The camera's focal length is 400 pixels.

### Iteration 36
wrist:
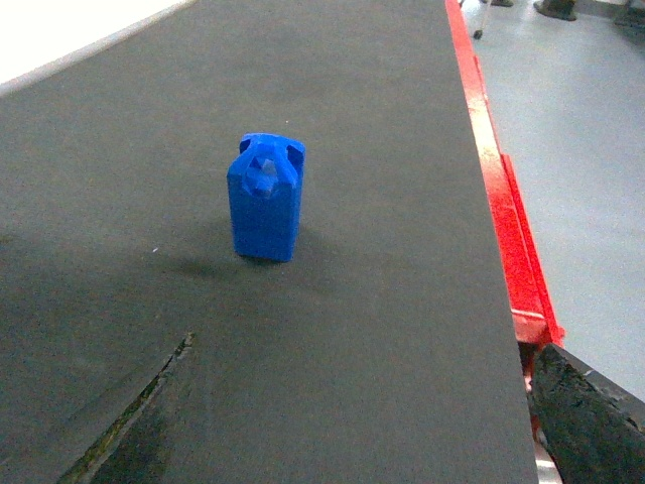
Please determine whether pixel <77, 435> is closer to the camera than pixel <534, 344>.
Yes.
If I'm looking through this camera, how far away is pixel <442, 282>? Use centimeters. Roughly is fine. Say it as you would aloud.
Thirty-three centimetres.

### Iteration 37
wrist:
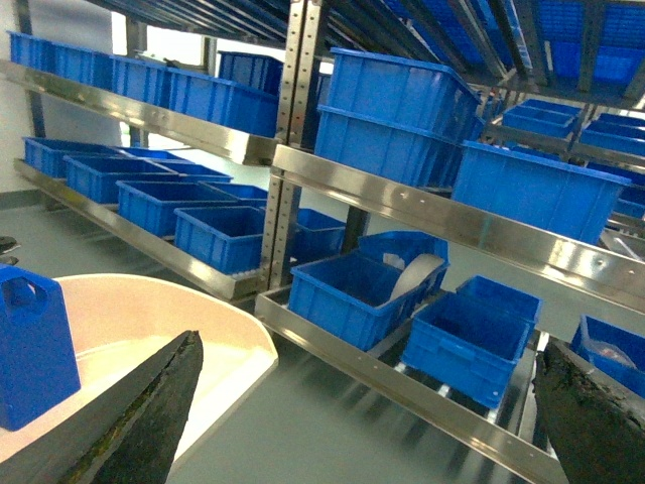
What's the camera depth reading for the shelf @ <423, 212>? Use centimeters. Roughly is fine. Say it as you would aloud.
Ninety-three centimetres.
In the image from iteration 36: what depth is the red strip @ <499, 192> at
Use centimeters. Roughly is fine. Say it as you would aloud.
Forty-two centimetres.
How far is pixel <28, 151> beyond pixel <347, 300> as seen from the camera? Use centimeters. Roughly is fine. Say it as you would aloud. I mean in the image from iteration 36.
Seven centimetres.
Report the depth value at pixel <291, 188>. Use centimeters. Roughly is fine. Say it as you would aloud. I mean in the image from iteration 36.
Twenty-seven centimetres.
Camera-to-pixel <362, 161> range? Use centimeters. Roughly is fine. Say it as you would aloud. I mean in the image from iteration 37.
One hundred sixteen centimetres.
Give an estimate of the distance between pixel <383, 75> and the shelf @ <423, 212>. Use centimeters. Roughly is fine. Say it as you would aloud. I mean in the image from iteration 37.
Forty-three centimetres.
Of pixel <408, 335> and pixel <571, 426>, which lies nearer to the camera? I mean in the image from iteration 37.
Pixel <571, 426>.
